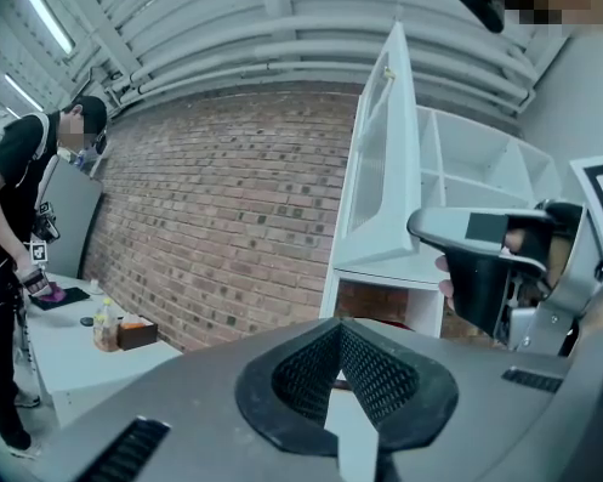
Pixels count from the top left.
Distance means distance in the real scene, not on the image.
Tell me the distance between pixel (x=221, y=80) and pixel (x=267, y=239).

1503 mm

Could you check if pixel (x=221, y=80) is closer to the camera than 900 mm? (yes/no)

no

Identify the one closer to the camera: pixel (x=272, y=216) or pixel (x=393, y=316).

pixel (x=393, y=316)

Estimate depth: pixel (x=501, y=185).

479 mm

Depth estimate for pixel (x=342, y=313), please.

676 mm

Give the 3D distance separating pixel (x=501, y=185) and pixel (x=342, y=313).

885 mm

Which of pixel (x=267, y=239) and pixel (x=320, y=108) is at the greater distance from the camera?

pixel (x=320, y=108)

